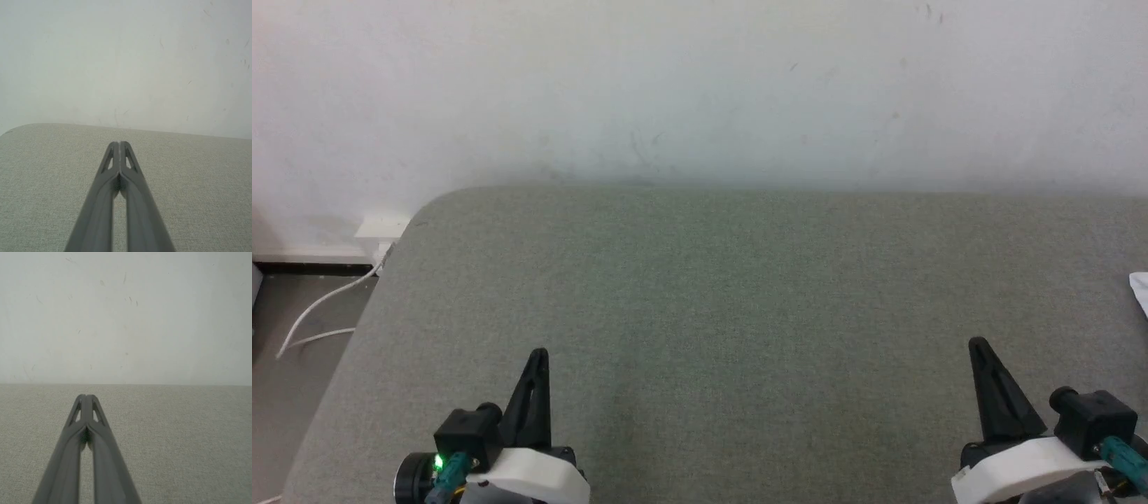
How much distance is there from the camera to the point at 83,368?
1.953 ft

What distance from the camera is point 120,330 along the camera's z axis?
21.68 inches

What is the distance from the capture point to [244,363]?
61.7 cm

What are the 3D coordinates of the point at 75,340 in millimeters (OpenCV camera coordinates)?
(-163, -125, 553)

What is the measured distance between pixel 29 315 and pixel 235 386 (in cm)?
60.7

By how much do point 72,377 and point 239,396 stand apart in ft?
1.56

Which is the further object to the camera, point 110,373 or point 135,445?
point 110,373

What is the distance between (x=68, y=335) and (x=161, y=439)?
0.42 m

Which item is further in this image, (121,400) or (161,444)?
(121,400)

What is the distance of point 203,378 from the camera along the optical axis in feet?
2.07

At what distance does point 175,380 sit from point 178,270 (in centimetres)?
31.4

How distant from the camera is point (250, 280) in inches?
20.48

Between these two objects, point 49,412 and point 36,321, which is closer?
point 49,412

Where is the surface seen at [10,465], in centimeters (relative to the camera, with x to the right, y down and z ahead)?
(-17.0, 13.0, 21.8)

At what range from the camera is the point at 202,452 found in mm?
274

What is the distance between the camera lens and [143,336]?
0.56 m

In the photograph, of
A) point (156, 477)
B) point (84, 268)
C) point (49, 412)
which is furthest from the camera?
point (84, 268)

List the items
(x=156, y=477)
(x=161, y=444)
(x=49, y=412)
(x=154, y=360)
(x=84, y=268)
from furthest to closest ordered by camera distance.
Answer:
(x=154, y=360) > (x=84, y=268) > (x=49, y=412) > (x=161, y=444) > (x=156, y=477)

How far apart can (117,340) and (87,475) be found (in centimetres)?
42.8

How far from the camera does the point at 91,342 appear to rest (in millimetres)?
559

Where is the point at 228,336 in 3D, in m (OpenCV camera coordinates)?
(0.295, -0.118, 0.579)

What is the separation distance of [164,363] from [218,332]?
0.17m

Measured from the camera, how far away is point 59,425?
1.017ft
